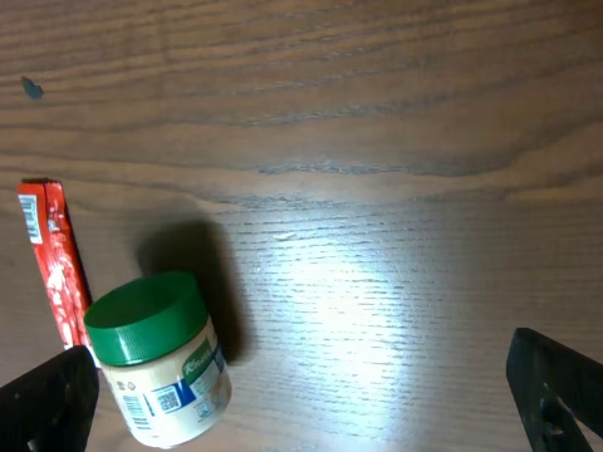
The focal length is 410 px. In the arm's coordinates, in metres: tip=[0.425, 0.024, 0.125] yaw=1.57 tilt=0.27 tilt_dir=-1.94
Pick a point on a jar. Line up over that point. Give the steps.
Jar: at (148, 322)
Where the gripper would land: (355, 210)
Error right in the image ≈ -0.098 m
Error up in the image ≈ -0.054 m
Image right, in the arm's axes = (cos(yaw), sin(yaw)) = (cos(1.57), sin(1.57)) = (0.001, 1.000)
Image up, in the arm's axes = (-sin(yaw), cos(yaw)) = (-1.000, 0.001)
Move = error right × image right + error up × image up = -0.098 × (0.001, 1.000) + (-0.054) × (-1.000, 0.001) = (0.054, -0.098) m
Target = tip + move = (0.425, 0.024) + (0.054, -0.098) = (0.479, -0.074) m
Length of the move = √(0.054² + (-0.098)²) = 0.112 m
Already lined up (within 0.02 m)? 0.112 ≥ 0.02, so no
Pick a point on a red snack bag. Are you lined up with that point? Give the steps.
Red snack bag: at (42, 200)
Where the gripper would land: (355, 210)
Error right in the image ≈ -0.205 m
Error up in the image ≈ -0.009 m, ignoring height (the point only appears above the landing spot because of the viewpoint)
Image right, in the arm's axes = (cos(yaw), sin(yaw)) = (cos(1.57), sin(1.57)) = (0.001, 1.000)
Image up, in the arm's axes = (-sin(yaw), cos(yaw)) = (-1.000, 0.001)
Move = error right × image right + error up × image up = -0.205 × (0.001, 1.000) + (-0.009) × (-1.000, 0.001) = (0.009, -0.205) m
Target = tip + move = (0.425, 0.024) + (0.009, -0.205) = (0.434, -0.181) m
Length of the move = √(0.009² + (-0.205)²) = 0.205 m
Lined up (within 0.02 m)? 0.205 ≥ 0.02, so no
